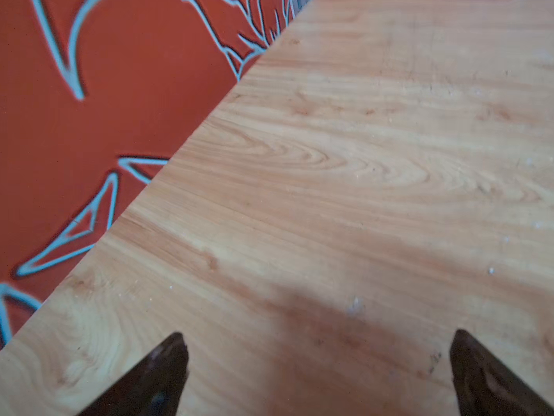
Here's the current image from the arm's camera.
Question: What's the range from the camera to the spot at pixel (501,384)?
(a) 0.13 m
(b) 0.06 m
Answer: b

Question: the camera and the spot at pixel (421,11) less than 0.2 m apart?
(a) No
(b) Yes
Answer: a

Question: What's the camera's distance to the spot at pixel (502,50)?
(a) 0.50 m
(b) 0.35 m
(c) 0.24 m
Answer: c

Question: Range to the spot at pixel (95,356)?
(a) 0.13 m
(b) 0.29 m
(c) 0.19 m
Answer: c

